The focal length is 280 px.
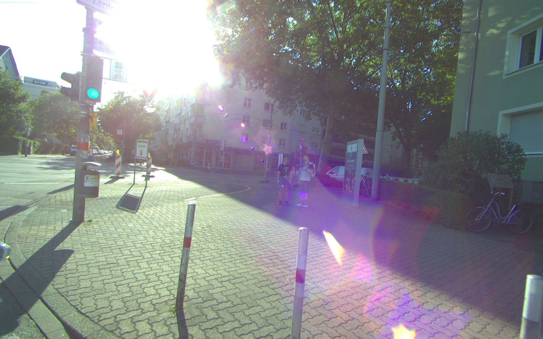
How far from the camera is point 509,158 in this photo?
8255 mm

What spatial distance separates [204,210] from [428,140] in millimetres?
18038

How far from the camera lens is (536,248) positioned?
6218mm

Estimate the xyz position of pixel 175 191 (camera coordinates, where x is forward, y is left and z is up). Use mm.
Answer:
(10970, 3825, -536)

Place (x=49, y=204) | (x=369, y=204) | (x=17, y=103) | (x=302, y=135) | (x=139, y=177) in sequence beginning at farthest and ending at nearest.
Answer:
(x=302, y=135) → (x=17, y=103) → (x=139, y=177) → (x=369, y=204) → (x=49, y=204)

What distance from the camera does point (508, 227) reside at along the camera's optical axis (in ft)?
24.6

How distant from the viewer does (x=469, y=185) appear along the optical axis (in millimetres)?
8612

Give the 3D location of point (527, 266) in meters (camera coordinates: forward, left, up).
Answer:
(4.86, -4.43, -1.50)

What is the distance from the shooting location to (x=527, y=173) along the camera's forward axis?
30.6 feet

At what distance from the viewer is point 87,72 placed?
517 cm

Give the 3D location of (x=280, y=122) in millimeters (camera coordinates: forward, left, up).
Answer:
(48072, -1288, 9138)

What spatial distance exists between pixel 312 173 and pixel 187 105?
137ft

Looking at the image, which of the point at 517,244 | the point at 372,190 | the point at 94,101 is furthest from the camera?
the point at 372,190

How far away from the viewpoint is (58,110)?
63658 mm

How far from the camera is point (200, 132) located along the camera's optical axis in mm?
44416

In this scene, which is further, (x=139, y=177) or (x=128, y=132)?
(x=128, y=132)

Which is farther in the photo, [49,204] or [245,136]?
[245,136]

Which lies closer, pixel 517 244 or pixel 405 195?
pixel 517 244

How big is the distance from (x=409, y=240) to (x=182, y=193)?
781 centimetres

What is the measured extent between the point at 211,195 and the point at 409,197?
7.35 meters

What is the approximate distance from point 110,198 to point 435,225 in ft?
31.3

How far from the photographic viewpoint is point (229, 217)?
22.6 feet

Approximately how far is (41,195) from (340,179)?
20.4 meters
